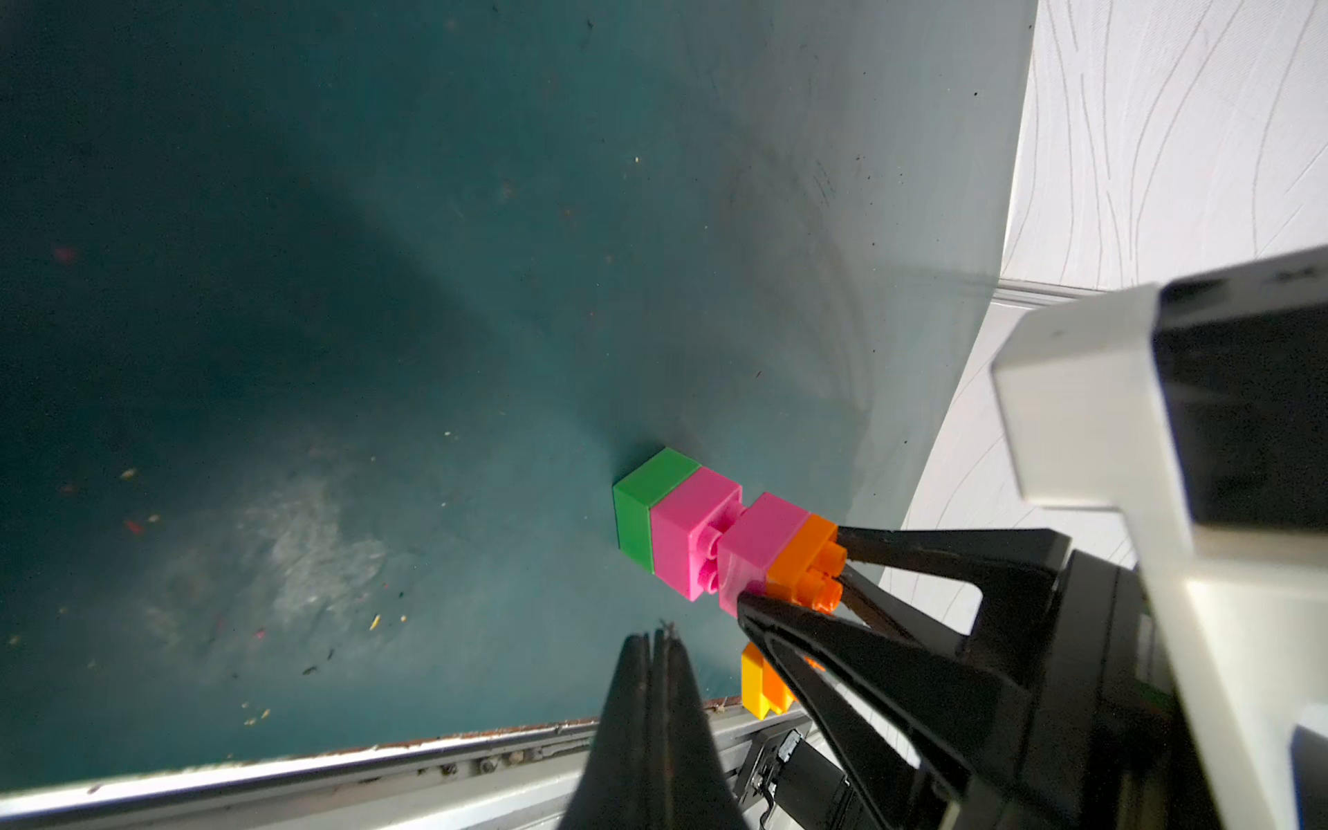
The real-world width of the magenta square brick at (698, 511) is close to 0.9 inches.
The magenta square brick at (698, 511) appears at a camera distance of 6.4 inches.
